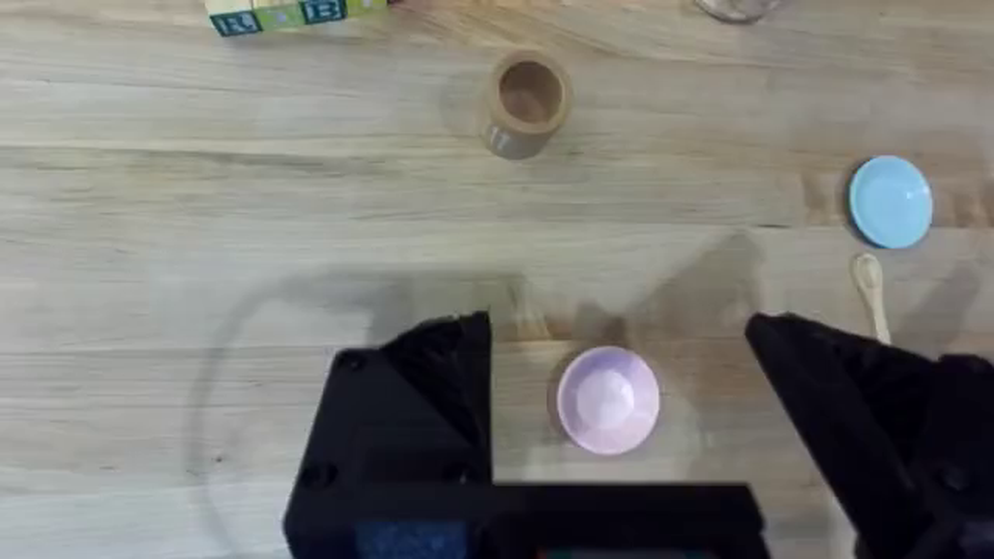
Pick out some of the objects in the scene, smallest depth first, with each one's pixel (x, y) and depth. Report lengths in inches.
- brown cup: [528, 95]; 16.4 in
- pink bowl: [608, 401]; 16.8 in
- wooden spoon: [867, 272]; 18.8 in
- light blue plate: [890, 201]; 19.0 in

